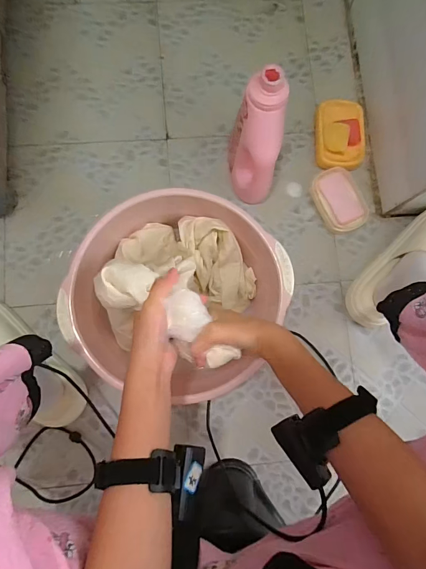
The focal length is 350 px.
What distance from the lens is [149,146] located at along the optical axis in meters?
0.672

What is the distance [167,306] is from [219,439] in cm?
31.1

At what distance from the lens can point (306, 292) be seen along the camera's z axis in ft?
2.091

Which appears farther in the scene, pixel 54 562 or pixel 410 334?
pixel 410 334

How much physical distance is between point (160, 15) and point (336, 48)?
369mm

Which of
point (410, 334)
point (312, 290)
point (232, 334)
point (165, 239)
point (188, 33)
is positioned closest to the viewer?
point (232, 334)

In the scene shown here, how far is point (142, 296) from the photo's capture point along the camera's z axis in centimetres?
38.8

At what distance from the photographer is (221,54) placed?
27.58 inches

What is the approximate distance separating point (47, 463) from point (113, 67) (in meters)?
0.741

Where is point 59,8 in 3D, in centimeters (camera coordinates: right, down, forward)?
(-31.3, -56.2, 70.4)

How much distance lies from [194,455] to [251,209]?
17.13 inches

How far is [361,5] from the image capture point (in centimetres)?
67.5

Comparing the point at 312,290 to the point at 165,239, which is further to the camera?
the point at 312,290

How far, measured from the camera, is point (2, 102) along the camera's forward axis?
1.998ft

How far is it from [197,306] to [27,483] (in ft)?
1.416

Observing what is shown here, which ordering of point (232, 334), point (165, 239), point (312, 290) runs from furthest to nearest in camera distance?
1. point (312, 290)
2. point (165, 239)
3. point (232, 334)

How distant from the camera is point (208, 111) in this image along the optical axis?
66.8cm

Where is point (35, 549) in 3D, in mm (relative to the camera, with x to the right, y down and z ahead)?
(-129, 193, 252)

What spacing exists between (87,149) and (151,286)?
41.2cm

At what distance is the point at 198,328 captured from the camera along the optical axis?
40.4 centimetres

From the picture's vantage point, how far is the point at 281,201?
658 millimetres

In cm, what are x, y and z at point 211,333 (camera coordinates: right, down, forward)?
(-0.2, 5.6, 39.6)

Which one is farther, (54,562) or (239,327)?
(239,327)
